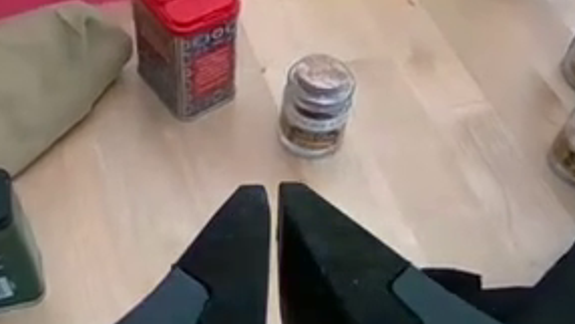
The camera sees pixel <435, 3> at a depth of 51.2 centimeters.
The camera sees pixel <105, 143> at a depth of 40.2 centimeters.
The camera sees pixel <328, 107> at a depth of 37.8 centimeters.
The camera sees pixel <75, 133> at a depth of 40.3 centimeters.
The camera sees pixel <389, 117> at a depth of 43.9 centimeters.
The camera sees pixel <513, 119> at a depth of 44.8 centimeters.
